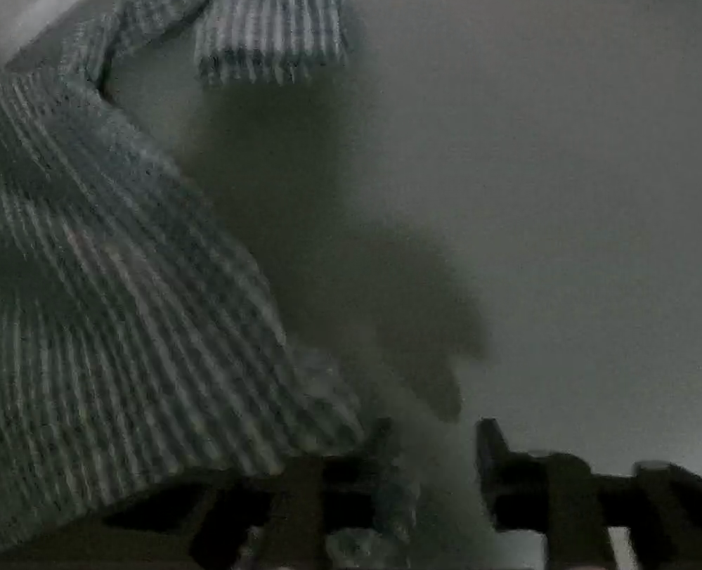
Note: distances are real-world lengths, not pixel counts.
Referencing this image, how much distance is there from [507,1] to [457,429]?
252mm

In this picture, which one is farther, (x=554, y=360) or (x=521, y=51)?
(x=521, y=51)

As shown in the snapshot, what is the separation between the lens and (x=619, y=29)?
24.4 cm

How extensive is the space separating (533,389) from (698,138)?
0.148 metres

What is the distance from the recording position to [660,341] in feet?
0.573

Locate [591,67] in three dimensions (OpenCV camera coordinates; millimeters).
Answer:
(122, -117, 237)

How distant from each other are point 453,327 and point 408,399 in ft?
0.112

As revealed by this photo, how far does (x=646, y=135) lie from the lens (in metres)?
0.211

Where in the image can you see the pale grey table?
[638, 164]

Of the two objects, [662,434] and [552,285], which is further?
[552,285]

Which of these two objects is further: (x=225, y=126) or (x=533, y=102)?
(x=225, y=126)

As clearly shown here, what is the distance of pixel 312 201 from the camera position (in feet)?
0.832

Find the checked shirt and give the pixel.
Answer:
(75,298)

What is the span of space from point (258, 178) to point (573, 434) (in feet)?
0.647

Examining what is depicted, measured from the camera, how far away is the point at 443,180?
23.5 centimetres

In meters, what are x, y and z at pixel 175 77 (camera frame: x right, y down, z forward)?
(-0.132, -0.148, 0.343)

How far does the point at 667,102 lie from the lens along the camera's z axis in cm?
21.5

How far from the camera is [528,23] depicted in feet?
0.864

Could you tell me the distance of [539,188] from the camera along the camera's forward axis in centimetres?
21.8
